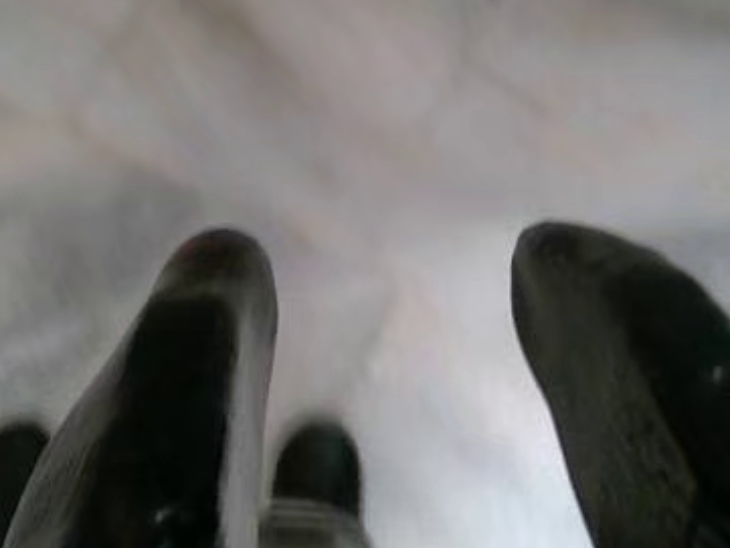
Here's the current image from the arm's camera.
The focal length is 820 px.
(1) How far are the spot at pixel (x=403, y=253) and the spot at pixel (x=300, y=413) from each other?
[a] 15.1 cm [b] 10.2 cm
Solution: a
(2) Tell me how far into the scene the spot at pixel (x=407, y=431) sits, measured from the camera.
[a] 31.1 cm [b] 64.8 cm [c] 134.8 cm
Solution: b
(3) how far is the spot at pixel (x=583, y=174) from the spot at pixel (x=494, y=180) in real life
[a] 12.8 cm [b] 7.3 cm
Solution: b
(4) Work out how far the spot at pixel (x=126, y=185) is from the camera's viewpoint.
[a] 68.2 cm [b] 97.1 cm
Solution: a
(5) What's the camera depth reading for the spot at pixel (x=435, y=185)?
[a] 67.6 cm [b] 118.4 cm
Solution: a
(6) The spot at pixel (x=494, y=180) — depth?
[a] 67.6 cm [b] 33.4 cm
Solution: a
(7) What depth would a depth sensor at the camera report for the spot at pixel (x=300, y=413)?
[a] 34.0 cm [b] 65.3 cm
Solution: b
